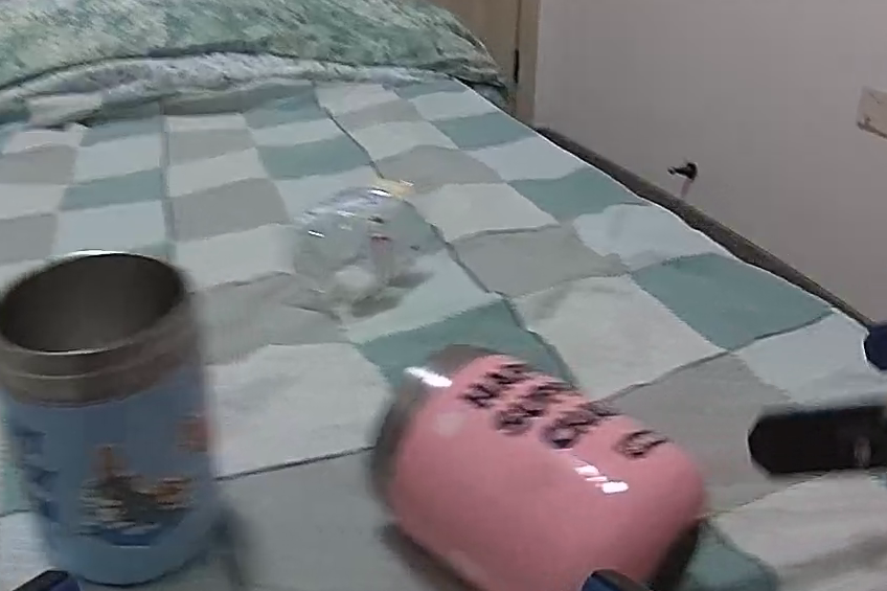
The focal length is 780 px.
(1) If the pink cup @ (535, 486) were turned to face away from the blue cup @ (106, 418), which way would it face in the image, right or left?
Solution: right
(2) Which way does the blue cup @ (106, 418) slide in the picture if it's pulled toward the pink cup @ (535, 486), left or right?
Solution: right
